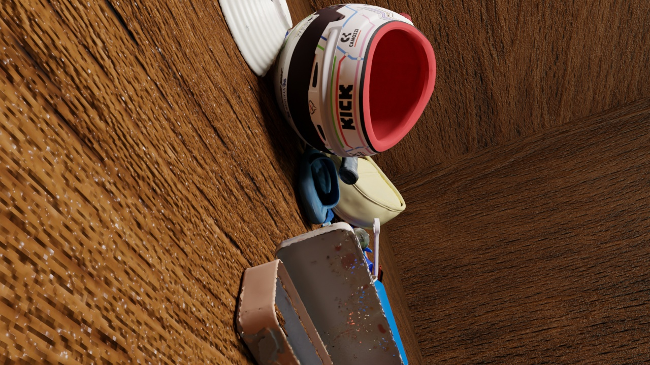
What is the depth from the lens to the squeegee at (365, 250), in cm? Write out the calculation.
Opposite edges: (364, 229), (378, 281)
Actual span across the line of sight ≈ 10.3 cm
Span in the image = √((378 − 364)² + (281 − 229)²) = 54 px
Focal length ≈ 470 px
Distance = focal length × actual span / span in the image = 470 × 10.3 / 54 = 89.6 cm
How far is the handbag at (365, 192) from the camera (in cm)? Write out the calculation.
Opposite edges: (358, 159), (401, 212)
Actual span across the line of sight ≈ 14.2 cm
Span in the image = √((401 − 358)² + (212 − 159)²) = 68 px
Distance = focal length × actual span / span in the image = 470 × 14.2 / 68 = 98.1 cm
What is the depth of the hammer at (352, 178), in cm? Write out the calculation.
Opposite edges: (348, 156), (362, 249)
Actual span across the line of sight ≈ 22.3 cm
Span in the image = √((362 − 348)² + (249 − 156)²) = 94 px
Distance = focal length × actual span / span in the image = 470 × 22.3 / 94 = 111.5 cm
